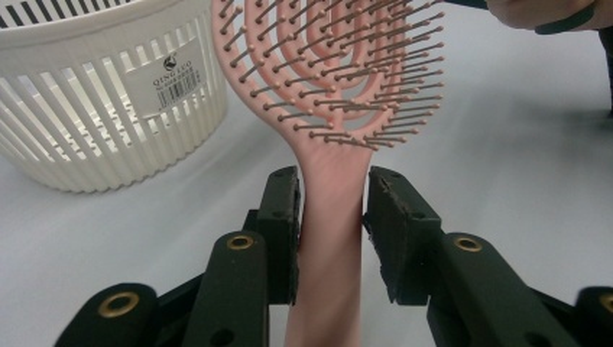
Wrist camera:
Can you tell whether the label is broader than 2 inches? No.
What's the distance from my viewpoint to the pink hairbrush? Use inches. 3.9 inches.
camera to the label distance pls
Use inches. 6.7 inches.
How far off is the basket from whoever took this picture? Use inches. 6.2 inches.
